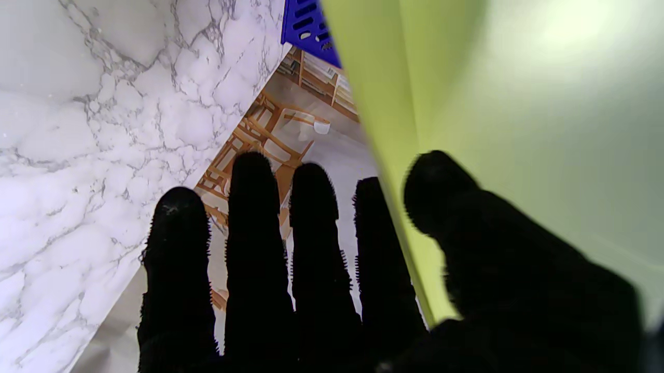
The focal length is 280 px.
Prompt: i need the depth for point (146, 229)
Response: 0.393 metres

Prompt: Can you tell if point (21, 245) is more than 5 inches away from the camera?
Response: yes

